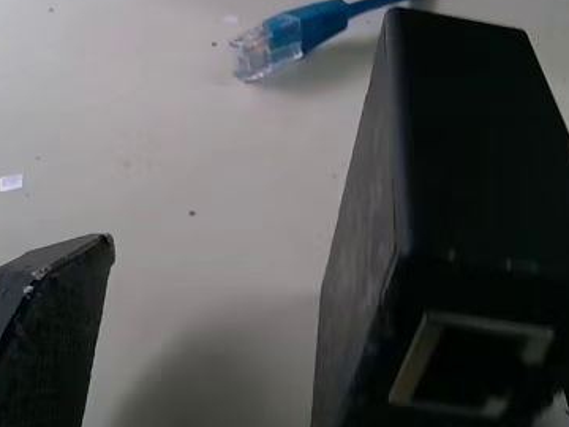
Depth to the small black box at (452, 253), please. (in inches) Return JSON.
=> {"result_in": 2.1}
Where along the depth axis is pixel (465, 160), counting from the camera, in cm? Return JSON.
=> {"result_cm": 6.4}
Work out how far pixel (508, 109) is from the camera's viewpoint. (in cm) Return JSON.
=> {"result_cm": 7.2}
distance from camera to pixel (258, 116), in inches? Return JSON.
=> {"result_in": 6.3}
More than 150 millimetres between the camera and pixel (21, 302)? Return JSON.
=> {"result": false}
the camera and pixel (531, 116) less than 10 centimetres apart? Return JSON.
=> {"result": true}
